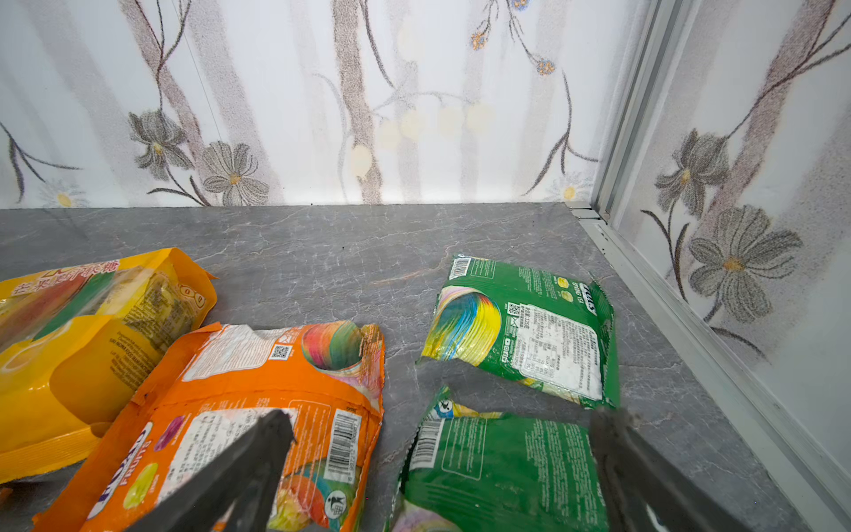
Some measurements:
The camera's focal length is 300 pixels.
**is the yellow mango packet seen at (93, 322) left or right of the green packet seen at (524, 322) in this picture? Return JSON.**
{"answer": "left"}

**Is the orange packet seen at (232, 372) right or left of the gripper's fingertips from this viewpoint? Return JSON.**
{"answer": "left"}

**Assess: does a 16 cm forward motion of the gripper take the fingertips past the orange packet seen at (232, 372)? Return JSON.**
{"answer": true}

